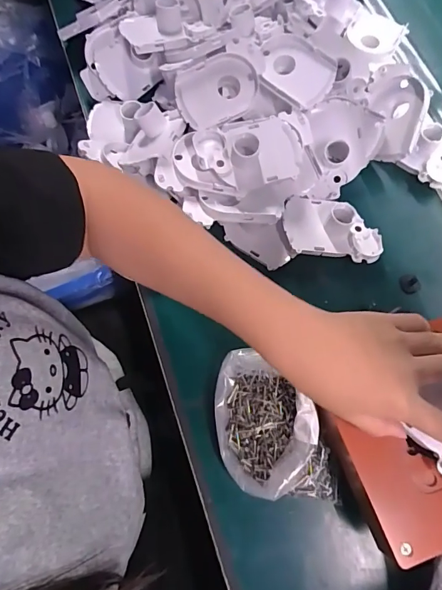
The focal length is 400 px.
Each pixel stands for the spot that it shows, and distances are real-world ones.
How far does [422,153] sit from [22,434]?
0.467 meters

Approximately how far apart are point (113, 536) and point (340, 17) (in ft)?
1.955

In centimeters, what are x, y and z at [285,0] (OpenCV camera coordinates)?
(8.0, -36.3, 49.8)

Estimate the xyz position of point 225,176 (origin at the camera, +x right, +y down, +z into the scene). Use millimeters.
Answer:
(5, -115, 395)

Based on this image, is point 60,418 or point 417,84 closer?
point 60,418

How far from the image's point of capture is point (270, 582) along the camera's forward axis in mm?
345

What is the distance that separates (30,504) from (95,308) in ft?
1.196

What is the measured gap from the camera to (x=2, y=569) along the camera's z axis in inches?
8.95

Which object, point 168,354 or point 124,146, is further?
point 124,146

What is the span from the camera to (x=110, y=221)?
30.1 cm

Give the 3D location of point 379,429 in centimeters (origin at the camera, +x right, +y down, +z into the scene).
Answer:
(11.0, 9.4, 28.2)

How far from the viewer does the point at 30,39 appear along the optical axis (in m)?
0.692

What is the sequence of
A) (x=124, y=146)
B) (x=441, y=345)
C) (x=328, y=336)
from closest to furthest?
1. (x=328, y=336)
2. (x=441, y=345)
3. (x=124, y=146)

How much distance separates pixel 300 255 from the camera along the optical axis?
416mm

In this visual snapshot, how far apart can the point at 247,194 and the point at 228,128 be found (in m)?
0.070

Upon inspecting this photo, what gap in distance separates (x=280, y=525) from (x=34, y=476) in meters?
0.213

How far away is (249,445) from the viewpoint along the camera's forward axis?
36.3 cm

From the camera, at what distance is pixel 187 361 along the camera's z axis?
390mm

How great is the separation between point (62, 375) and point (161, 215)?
0.140m

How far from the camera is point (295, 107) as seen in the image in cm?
42.2

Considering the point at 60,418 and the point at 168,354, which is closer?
the point at 60,418

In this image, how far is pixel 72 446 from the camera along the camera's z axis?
31.3cm

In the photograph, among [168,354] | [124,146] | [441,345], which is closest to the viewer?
[441,345]
